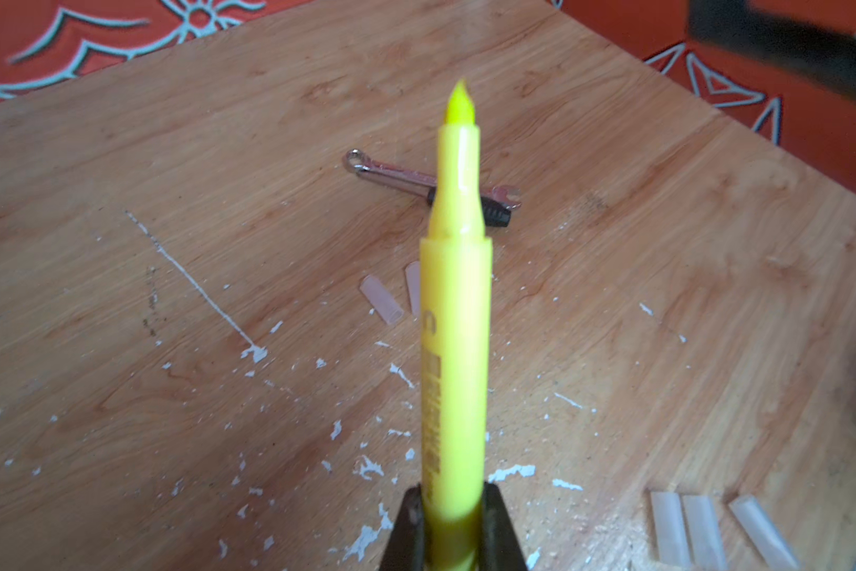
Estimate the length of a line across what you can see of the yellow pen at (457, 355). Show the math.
Real span ≈ 1.4 cm
Edge pixels: (421, 354), (487, 357)
Span in pixels = √((487 − 421)² + (357 − 354)²) = 66 px
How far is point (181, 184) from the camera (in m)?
0.308
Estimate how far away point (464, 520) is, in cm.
7.8
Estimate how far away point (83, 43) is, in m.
0.371
